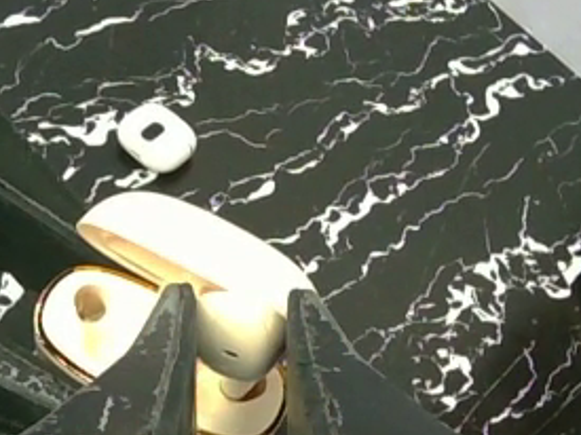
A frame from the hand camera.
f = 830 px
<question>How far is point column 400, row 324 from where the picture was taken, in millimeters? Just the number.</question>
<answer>567</answer>
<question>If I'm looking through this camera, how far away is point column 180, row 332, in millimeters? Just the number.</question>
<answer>119</answer>
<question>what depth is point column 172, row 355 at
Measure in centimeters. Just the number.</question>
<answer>10.8</answer>
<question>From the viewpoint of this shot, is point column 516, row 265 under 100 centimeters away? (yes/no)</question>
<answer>yes</answer>
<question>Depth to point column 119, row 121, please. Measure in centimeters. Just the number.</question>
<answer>61.0</answer>
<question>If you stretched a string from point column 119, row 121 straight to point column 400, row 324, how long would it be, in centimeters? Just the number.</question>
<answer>25.1</answer>
